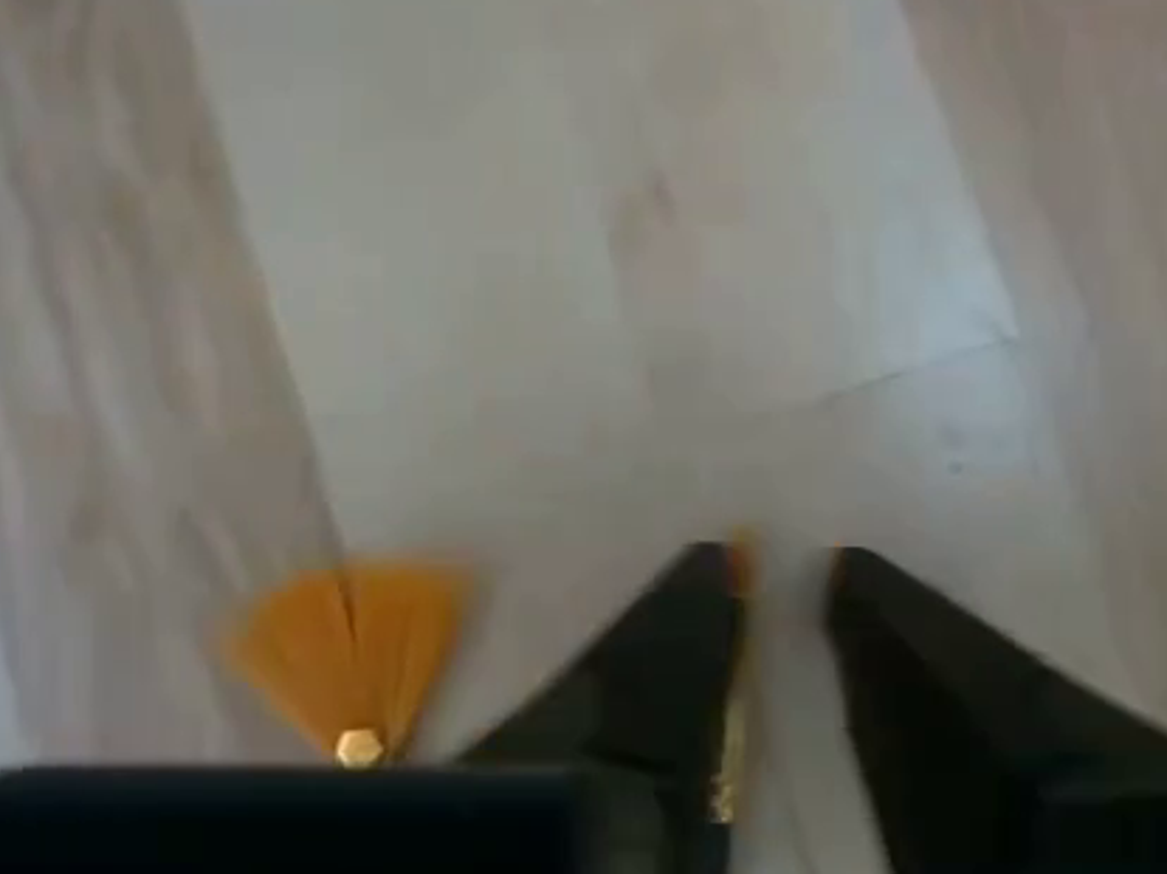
Hey, how wide's the orange-tipped brush? In metres, please. Format: JSON -> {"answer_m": 0.019}
What's the z-distance of the orange-tipped brush from the camera? In metres, please. Format: JSON -> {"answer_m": 0.090}
